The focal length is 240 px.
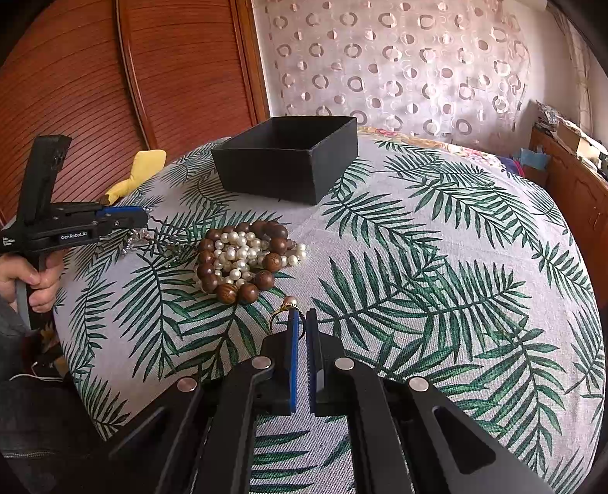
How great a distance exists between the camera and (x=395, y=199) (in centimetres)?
21.9

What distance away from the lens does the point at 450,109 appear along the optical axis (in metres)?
1.434

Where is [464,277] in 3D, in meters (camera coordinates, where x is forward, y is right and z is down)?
(0.141, 0.115, 0.020)

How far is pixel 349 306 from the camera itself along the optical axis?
14.0cm

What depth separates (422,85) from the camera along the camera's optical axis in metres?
1.422

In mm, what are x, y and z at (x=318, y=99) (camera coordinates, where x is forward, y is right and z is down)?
(1909, 140, -1371)

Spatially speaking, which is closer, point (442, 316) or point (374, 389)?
point (374, 389)

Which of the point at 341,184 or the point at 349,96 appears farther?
the point at 349,96

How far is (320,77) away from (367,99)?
471 mm

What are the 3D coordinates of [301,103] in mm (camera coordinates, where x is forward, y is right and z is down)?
(2002, -25, -1386)

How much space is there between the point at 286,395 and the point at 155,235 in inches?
9.51

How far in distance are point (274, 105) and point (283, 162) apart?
2360 millimetres

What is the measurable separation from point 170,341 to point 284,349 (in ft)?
0.315

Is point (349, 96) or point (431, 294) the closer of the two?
point (431, 294)

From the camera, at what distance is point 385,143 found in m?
0.337

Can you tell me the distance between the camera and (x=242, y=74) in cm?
107.5

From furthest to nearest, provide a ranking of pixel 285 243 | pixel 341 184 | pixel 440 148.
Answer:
pixel 440 148
pixel 341 184
pixel 285 243

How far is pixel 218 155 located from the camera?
237mm

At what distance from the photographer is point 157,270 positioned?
18.8 cm

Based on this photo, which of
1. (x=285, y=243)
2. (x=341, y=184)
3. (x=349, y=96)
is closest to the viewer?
(x=285, y=243)

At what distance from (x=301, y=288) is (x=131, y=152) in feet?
3.235

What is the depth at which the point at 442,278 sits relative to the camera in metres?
0.144
